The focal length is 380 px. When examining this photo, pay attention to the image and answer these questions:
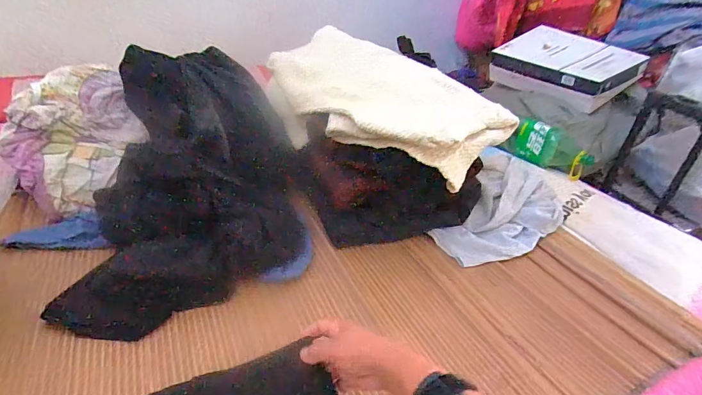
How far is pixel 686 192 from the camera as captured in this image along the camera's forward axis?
32.60 inches

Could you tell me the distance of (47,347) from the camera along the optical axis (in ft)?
1.686

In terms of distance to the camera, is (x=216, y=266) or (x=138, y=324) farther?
(x=216, y=266)

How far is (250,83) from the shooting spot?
0.758m

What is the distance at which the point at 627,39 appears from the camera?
3.404 feet

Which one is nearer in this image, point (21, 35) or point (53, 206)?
point (53, 206)

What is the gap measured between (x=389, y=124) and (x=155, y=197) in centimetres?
41.1

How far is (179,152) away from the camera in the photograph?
2.109ft

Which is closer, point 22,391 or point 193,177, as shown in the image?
point 22,391

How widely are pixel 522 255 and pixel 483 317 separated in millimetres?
175

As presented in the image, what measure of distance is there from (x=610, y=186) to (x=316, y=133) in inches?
33.33

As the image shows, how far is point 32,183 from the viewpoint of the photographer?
673 millimetres

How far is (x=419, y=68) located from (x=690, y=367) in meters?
0.637

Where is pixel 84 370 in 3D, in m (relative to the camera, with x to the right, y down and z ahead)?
(-0.344, 0.223, 0.498)

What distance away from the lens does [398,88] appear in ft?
2.318

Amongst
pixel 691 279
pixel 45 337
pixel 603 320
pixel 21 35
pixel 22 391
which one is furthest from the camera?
pixel 21 35

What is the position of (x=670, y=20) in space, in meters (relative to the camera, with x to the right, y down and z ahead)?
(0.795, -0.441, 0.959)

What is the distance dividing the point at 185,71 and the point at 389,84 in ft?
1.223

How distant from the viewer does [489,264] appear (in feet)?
2.332

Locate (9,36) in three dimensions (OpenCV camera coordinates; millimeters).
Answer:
(-1059, -497, 1193)

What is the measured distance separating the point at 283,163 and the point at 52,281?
16.16 inches

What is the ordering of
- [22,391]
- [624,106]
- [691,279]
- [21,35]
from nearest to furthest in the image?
[22,391] → [691,279] → [624,106] → [21,35]

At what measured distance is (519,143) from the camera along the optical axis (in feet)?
3.256
